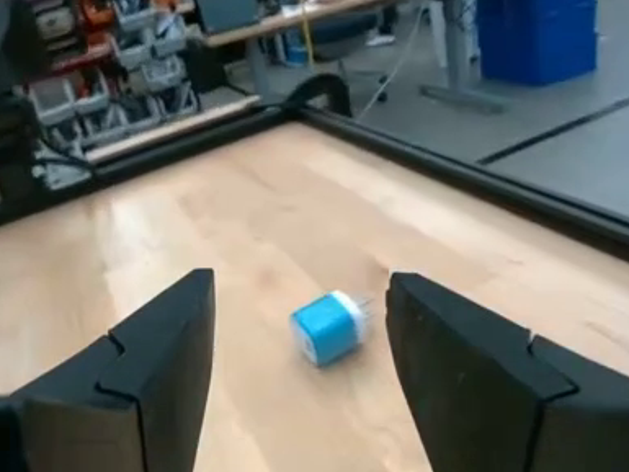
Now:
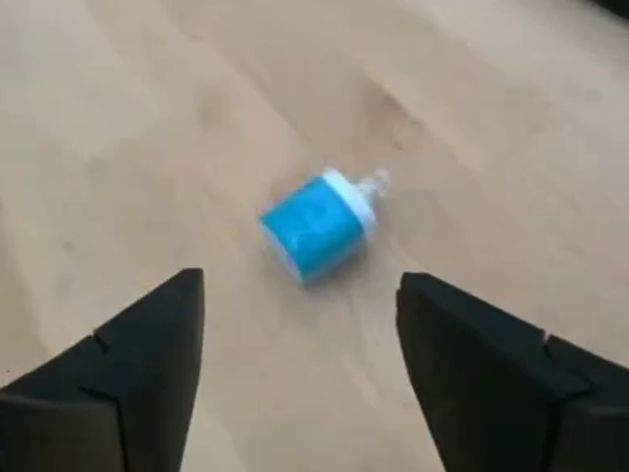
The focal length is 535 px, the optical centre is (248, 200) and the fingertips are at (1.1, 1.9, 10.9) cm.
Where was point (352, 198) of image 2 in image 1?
[349, 305]
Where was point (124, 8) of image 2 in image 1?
[217, 226]
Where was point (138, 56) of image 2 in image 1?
[222, 251]
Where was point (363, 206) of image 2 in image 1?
[356, 310]
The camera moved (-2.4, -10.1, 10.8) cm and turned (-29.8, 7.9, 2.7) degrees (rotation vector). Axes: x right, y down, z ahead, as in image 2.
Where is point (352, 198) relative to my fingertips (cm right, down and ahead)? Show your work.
Same point in image 1: (349, 305)
Lens distortion: small
Without the rotation = (349, 305) rotated by (29.8, -7.9, -2.7) degrees = (273, 16)
Shift in y = 16 − 198 = -182 px
Pixels from centre = 16 − 200 = -184 px
Depth = (focal length × move down − pixels from centre × move ahead) / shift = (535 × (-10.1) − (-184) × 10.8) / (-182) = (-5403.5 − (-1987.2)) / (-182) = -3416.3 / (-182) = 18.8 cm
Right of the camera = (x − centre x) × depth / focal length = (352 − 248) × 18.8 / 535 = 3.7 cm
Down from the camera = (y − centre y) × depth / focal length = (198 − 200) × 18.8 / 535 = -0.1 cm
From the fingertips = (right, down, depth) − fingertips = (3.7, -0.1, 18.8) − (1.1, 1.9, 10.9) = (2.6, -2.0, 7.9) cm
Would the fingertips close on that exact spot? no
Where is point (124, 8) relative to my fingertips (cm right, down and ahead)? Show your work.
Same point in image 1: (217, 226)
Lens distortion: small
Without the rotation = (217, 226) rotated by (29.8, -7.9, -2.7) degrees = (126, -72)
Shift in y = -72 − 8 = -80 px
Pixels from centre = -72 − 200 = -272 px
Depth = (focal length × move down − pixels from centre × move ahead) / shift = (535 × (-10.1) − (-272) × 10.8) / (-80) = (-5403.5 − (-2937.6)) / (-80) = -2465.9 / (-80) = 30.8 cm
Right of the camera = (x − centre x) × depth / focal length = (124 − 248) × 30.8 / 535 = -7.1 cm
Down from the camera = (y − centre y) × depth / focal length = (8 − 200) × 30.8 / 535 = -11.1 cm
From the fingertips = (right, down, depth) − fingertips = (-7.1, -11.1, 30.8) − (1.1, 1.9, 10.9) = (-8.2, -13.0, 19.9) cm
Would the fingertips close on that exact spot? no
